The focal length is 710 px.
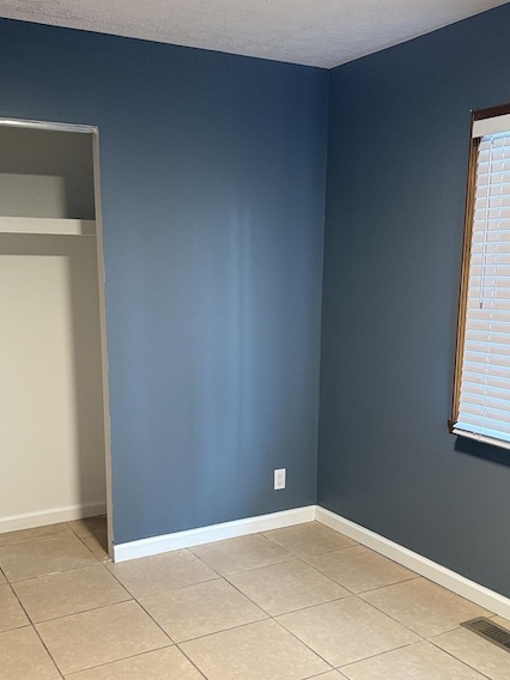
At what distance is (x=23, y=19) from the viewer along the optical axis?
308 centimetres

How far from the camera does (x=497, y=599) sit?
2.99m

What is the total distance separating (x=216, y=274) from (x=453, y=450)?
1.46 meters

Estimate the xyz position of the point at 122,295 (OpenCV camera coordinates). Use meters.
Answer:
(-0.63, -0.21, 3.41)

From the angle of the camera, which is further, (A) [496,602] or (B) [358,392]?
(B) [358,392]

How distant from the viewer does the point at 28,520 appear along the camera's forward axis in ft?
12.9

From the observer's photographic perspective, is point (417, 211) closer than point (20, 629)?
No

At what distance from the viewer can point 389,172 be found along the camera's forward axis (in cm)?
353

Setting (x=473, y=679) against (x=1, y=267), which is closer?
(x=473, y=679)

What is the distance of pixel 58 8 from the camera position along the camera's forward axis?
9.67 feet

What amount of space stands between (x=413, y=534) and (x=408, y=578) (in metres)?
0.22

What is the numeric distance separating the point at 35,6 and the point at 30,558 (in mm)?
2519

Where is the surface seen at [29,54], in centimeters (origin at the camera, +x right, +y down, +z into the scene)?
(-96, -121, 313)

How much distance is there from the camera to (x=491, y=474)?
3.02m

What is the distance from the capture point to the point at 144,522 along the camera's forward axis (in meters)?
3.57

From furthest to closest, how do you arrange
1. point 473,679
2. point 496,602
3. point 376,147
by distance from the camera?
point 376,147 → point 496,602 → point 473,679

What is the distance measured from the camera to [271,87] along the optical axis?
147 inches

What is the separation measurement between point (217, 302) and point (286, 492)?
1.19m

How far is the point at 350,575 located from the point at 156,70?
2575 mm

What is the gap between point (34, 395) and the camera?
394 centimetres

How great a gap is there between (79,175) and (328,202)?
4.55 feet

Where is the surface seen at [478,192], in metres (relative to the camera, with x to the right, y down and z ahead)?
(0.93, -0.61, 3.05)

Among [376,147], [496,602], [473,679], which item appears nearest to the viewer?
[473,679]
